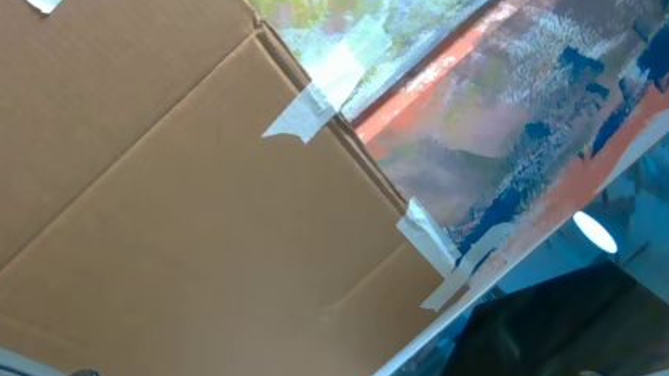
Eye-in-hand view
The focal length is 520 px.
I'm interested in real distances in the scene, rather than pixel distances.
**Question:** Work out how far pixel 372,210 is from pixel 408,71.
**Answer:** 17.9 cm

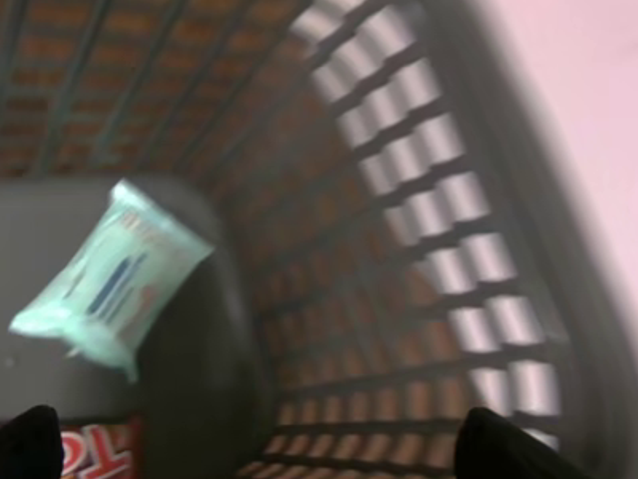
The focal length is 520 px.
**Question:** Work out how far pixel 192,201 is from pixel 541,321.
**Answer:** 27.2 cm

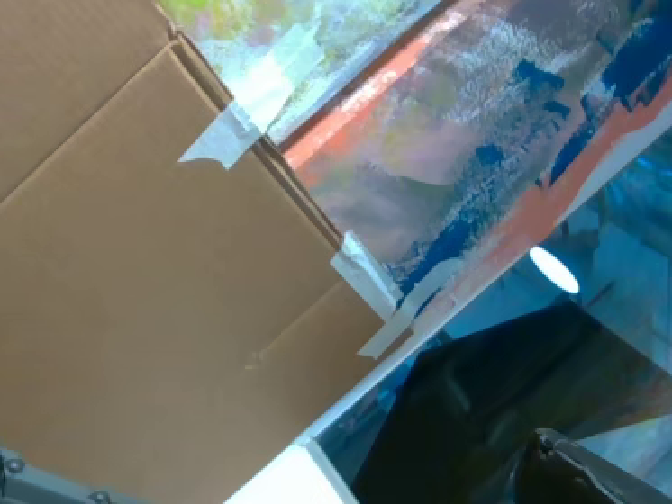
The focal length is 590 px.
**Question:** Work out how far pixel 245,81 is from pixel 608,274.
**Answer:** 331.9 cm

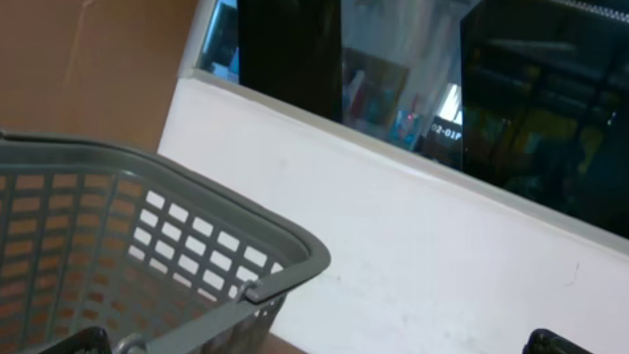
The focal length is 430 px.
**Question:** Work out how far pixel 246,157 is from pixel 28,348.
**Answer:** 42.0 cm

